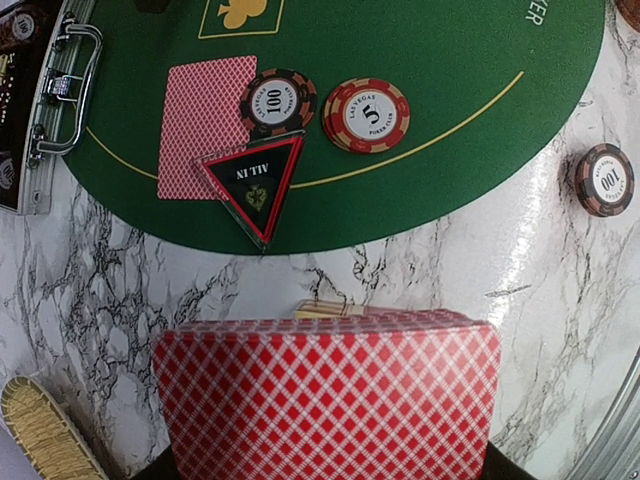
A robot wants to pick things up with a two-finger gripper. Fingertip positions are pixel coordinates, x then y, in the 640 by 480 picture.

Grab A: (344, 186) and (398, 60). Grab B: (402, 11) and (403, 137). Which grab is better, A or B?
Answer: A

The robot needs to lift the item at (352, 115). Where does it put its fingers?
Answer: [[339, 51], [391, 191]]

